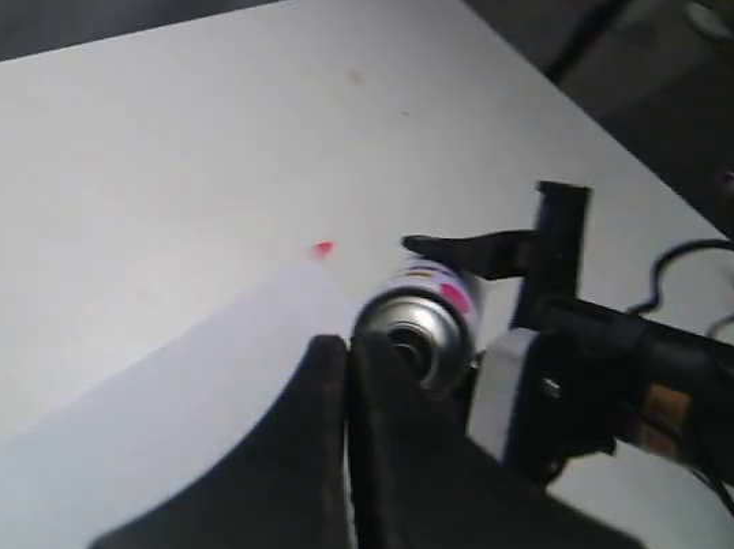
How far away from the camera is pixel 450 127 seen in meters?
0.693

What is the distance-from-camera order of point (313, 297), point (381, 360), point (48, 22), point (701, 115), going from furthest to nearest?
point (701, 115)
point (48, 22)
point (313, 297)
point (381, 360)

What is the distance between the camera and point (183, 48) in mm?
624

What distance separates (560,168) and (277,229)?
341 mm

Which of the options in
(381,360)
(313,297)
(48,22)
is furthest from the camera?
(48,22)

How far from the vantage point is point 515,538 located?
59 millimetres

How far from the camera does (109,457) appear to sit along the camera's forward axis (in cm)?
41.1

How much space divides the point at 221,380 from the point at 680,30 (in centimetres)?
279.3

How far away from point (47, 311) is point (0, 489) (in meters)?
0.121

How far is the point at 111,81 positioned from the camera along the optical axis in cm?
58.1

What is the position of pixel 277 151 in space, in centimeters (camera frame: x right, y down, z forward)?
(-7.9, -10.9, 58.8)

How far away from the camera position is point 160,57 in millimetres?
612

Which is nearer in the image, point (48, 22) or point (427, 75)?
point (427, 75)

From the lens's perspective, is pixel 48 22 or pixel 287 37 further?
pixel 48 22

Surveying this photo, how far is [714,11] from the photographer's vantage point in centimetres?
263.5

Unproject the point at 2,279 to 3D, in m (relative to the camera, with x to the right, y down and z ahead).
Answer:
(-0.247, 0.004, 0.452)

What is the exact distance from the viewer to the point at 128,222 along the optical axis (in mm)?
512

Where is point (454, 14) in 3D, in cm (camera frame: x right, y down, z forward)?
(10.9, -32.2, 81.9)

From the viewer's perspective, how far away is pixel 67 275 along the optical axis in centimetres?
47.1

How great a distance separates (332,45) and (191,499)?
0.682 meters

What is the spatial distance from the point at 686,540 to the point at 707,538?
0.072 feet

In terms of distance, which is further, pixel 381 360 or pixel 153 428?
pixel 153 428

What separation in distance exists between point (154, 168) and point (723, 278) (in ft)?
2.071
